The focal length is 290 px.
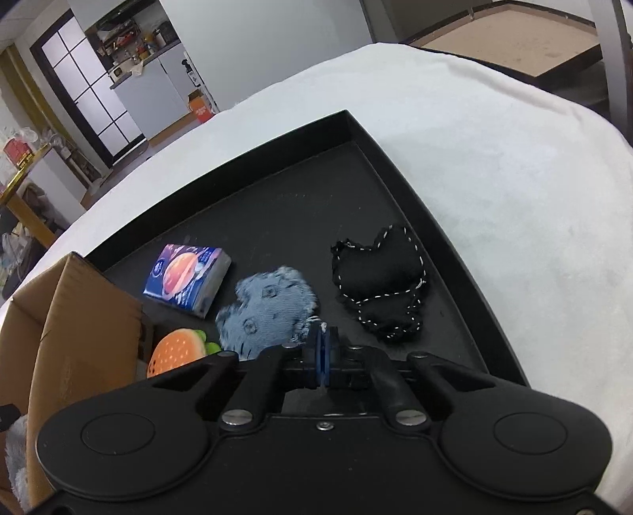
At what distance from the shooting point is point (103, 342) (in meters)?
0.145

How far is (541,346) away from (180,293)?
0.753 ft

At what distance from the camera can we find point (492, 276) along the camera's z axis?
5.96 inches

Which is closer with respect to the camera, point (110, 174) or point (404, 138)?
point (404, 138)

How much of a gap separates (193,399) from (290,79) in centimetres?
60.1

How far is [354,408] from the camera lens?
13.5cm

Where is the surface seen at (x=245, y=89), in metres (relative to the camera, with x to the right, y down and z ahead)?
(-0.415, -0.896, 1.312)

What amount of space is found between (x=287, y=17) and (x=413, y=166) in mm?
1448

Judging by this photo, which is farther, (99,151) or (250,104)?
(99,151)

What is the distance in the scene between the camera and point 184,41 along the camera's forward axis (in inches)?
41.04

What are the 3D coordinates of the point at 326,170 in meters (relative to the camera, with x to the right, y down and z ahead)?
(0.002, -0.079, 0.250)

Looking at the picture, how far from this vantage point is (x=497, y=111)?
0.790 feet

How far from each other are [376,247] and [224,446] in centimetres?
14.1

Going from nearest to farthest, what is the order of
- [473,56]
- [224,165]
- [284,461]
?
[284,461] < [224,165] < [473,56]

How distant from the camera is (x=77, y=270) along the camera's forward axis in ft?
0.463

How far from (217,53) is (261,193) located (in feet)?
4.607

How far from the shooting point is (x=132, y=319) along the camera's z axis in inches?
6.95

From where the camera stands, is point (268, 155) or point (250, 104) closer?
point (268, 155)

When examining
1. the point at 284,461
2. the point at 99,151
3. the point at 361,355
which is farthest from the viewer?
the point at 99,151

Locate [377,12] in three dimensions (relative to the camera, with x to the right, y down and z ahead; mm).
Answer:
(265, -1261, 1076)

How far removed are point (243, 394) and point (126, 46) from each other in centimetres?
324.8

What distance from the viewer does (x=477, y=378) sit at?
7.1 centimetres

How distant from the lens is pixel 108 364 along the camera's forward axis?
142 millimetres
